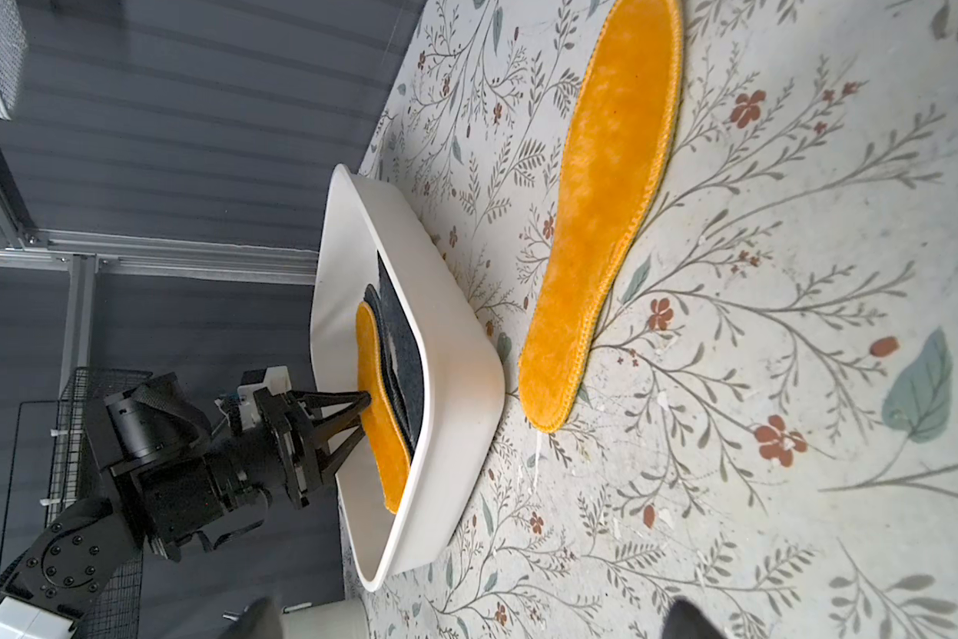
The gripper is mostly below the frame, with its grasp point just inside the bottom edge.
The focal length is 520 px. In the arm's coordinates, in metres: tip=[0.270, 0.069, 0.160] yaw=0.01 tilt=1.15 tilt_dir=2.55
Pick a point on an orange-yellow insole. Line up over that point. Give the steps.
Orange-yellow insole: pixel (618, 140)
Going straight down, the gripper lands at: (895, 525)
Error right in the image: about -0.110 m
Error up in the image: about 0.159 m
Image right, in the arm's axes = (cos(yaw), sin(yaw)) = (cos(0.01), sin(0.01)) = (1.000, 0.010)
Image up, in the arm's axes = (-sin(yaw), cos(yaw)) = (-0.010, 1.000)
Move = error right * image right + error up * image up = -0.110 * (1.000, 0.010) + 0.159 * (-0.010, 1.000) = (-0.112, 0.158) m
New position = tip + move = (0.270, 0.069) + (-0.112, 0.158) = (0.158, 0.227) m
Length of the move = sqrt((-0.112)^2 + 0.158^2) = 0.194 m
Lined up before moving (within 0.02 m)? 0.194 >= 0.02, so no
